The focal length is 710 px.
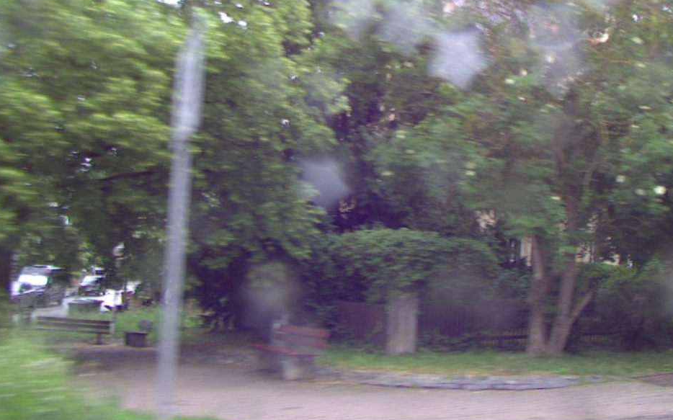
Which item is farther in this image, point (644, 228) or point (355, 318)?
point (355, 318)

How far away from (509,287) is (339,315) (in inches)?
183

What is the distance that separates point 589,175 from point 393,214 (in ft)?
22.4

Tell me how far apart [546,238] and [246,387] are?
4649 mm

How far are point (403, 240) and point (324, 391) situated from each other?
4943mm

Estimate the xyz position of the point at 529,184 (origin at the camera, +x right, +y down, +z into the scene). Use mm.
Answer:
(2690, -334, 9915)

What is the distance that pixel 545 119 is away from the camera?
10805 millimetres

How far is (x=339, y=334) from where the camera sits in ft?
49.2

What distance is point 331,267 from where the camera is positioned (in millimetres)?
15692

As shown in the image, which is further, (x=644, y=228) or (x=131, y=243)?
(x=131, y=243)

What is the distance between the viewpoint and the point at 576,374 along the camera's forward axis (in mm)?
9311

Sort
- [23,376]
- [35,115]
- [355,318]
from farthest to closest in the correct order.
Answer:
[355,318] → [35,115] → [23,376]

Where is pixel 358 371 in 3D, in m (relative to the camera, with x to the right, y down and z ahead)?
(0.32, 2.21, 9.94)

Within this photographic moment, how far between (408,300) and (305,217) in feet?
10.3

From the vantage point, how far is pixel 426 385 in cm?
914

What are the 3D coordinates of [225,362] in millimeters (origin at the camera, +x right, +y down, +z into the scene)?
(-2027, 2687, 12868)

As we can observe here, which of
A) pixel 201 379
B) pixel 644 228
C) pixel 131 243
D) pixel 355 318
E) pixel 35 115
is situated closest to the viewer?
pixel 35 115

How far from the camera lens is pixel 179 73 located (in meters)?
6.05

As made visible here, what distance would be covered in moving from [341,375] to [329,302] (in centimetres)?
514

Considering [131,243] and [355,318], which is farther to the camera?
[131,243]

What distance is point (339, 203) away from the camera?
19115mm

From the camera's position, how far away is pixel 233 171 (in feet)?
44.7

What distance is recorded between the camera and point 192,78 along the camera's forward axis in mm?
5614
